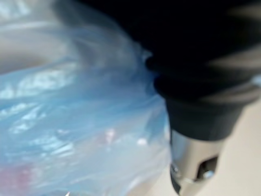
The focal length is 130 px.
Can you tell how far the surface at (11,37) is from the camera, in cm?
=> 18.6 cm, roughly.
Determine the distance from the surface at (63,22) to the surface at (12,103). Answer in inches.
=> approx 6.1 in
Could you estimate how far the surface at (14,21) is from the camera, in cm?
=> It's about 17.8 cm away.
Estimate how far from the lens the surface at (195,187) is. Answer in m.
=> 0.324 m or so.
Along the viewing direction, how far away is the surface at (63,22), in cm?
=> It's about 19.2 cm away.
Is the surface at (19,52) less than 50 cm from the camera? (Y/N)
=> Y
